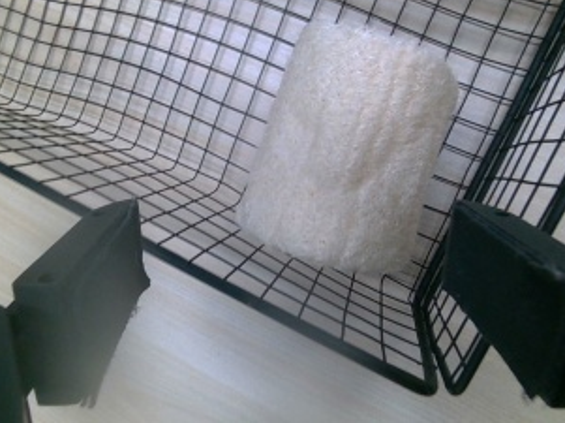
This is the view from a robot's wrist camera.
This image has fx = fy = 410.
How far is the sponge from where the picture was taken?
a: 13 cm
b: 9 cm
a
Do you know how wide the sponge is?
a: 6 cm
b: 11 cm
a
